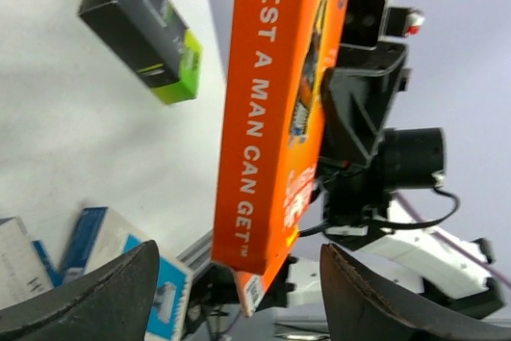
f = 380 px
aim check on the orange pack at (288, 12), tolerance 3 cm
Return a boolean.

false

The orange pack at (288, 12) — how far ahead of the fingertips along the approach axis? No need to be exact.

About 2 in, forward only.

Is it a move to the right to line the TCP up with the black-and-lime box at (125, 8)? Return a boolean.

false

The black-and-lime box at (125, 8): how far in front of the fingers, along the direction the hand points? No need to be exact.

Approximately 14 in.

